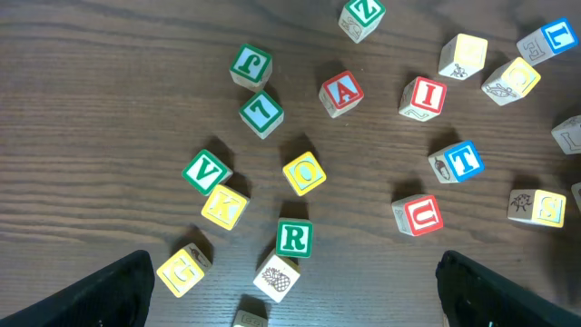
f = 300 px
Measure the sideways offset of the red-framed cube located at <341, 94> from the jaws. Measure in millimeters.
45 mm to the right

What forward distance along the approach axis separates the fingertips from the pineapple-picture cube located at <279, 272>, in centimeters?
11.3 cm

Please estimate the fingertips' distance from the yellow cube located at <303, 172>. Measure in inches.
6.6 in

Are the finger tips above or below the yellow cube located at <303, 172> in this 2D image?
below

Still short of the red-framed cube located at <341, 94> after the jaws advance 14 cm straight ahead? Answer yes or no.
yes

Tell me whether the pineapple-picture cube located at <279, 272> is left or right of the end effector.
left

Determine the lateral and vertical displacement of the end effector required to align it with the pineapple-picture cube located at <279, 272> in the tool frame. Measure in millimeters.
11 mm to the left / 120 mm down

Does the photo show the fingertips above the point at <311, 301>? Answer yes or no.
yes

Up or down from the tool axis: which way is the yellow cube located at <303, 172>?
down

